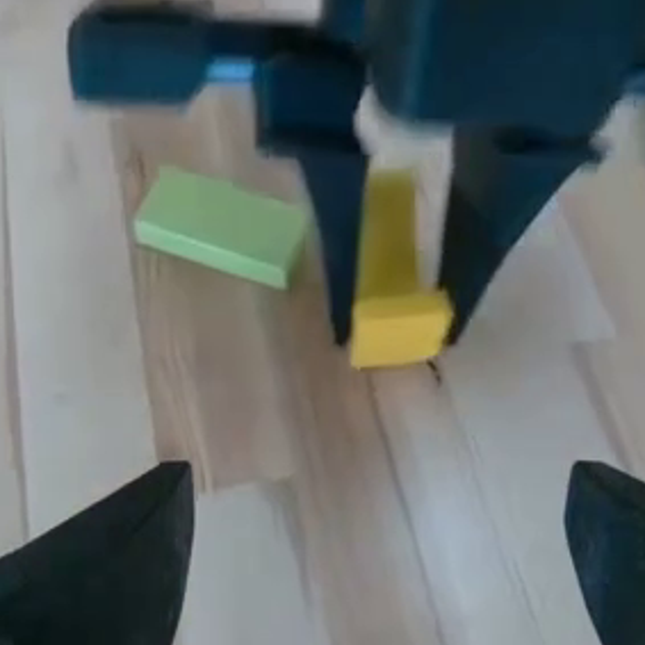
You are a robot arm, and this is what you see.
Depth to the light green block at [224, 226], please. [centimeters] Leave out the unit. 27.3
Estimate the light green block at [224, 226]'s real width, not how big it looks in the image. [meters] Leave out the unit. 0.034
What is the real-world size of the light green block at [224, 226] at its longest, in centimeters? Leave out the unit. 6.3
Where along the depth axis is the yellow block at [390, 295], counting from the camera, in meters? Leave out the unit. 0.241
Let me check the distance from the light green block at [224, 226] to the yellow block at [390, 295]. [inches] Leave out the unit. 2.9
